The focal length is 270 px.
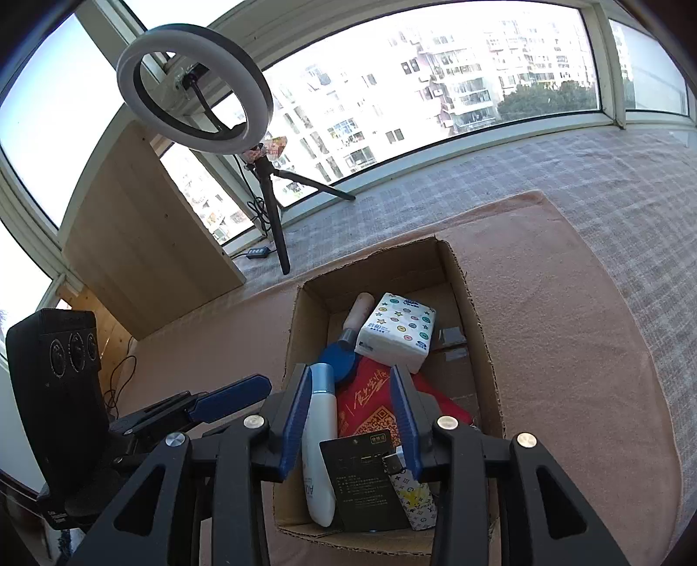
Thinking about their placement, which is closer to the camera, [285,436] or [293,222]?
[285,436]

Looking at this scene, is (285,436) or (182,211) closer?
(285,436)

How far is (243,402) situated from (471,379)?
0.186 meters

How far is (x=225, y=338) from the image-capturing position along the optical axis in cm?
42.7

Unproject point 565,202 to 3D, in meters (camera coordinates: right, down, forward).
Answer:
(0.300, -0.139, 0.266)

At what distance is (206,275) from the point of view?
49.1 cm

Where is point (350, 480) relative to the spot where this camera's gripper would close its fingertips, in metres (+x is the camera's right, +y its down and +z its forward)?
(-0.001, 0.091, 0.034)

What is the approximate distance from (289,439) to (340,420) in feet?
0.489

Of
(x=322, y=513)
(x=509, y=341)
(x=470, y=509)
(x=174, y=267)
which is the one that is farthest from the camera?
(x=174, y=267)

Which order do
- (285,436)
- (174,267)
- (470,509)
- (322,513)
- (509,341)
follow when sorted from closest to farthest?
(470,509), (285,436), (322,513), (509,341), (174,267)

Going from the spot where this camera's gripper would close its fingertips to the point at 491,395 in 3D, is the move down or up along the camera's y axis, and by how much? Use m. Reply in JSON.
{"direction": "down", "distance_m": 0.027}

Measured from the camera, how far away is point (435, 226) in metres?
0.351

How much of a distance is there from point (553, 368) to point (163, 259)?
657 millimetres

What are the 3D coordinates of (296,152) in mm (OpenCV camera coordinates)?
(-107, -302, 474)

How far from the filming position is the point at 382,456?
0.531 feet

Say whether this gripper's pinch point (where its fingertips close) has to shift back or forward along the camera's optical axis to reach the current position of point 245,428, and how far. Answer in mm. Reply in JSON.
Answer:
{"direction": "back", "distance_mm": 59}

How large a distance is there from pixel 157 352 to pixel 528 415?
0.745 meters

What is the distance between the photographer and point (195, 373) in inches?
16.38

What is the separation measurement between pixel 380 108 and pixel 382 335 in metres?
0.438

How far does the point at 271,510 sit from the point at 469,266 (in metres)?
0.356

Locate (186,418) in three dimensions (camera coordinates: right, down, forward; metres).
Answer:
(-0.109, 0.078, 0.144)

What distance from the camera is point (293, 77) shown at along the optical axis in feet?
1.161

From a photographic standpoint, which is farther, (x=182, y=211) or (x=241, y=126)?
(x=182, y=211)

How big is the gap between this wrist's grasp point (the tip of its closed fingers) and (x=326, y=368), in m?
0.107

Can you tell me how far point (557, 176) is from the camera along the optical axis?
0.295m

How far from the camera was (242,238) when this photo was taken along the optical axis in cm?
59.9

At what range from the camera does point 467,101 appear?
0.376 metres
